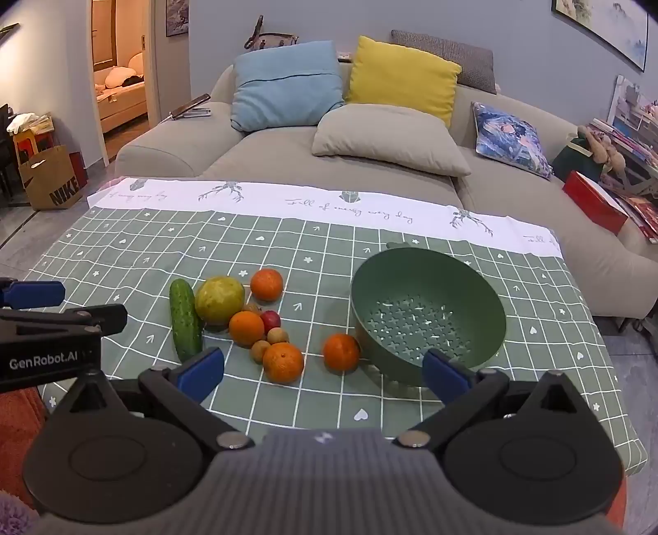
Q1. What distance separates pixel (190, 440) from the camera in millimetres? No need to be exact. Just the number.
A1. 54

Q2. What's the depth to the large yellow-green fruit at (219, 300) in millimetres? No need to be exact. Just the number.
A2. 362

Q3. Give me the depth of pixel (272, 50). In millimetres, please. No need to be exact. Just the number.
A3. 1033

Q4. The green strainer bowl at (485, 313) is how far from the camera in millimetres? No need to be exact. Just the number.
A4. 363

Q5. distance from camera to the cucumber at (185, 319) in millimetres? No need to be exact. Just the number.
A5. 357

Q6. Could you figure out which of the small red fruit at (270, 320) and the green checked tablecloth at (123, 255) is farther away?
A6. green checked tablecloth

